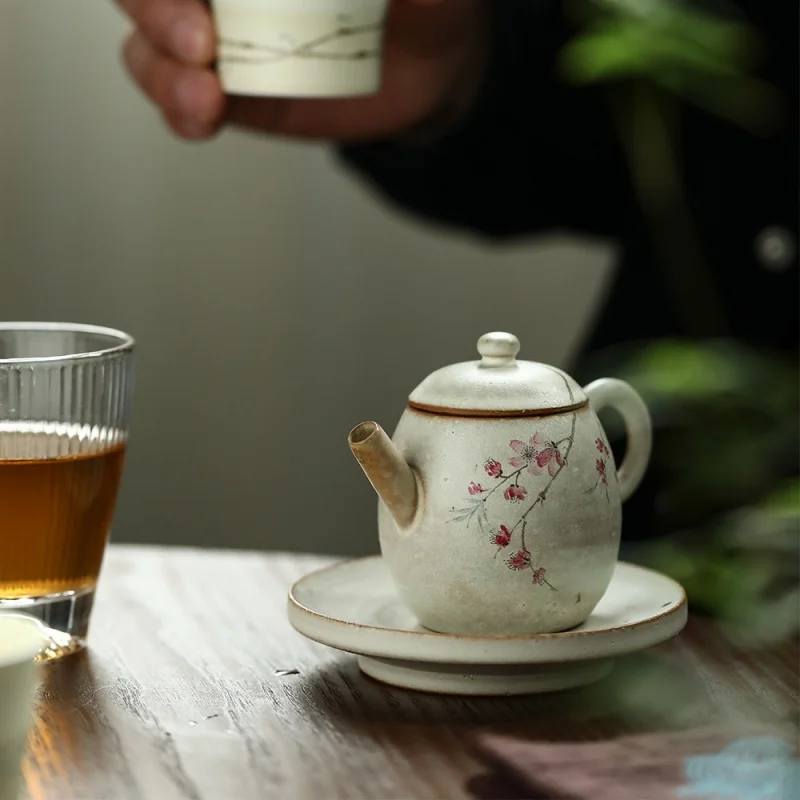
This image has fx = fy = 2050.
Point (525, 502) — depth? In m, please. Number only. 0.674
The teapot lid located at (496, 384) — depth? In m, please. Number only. 0.686
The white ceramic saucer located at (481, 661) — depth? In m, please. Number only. 0.664
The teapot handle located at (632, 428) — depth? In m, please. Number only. 0.733
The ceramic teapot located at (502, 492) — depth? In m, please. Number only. 0.673
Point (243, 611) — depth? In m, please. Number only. 0.801
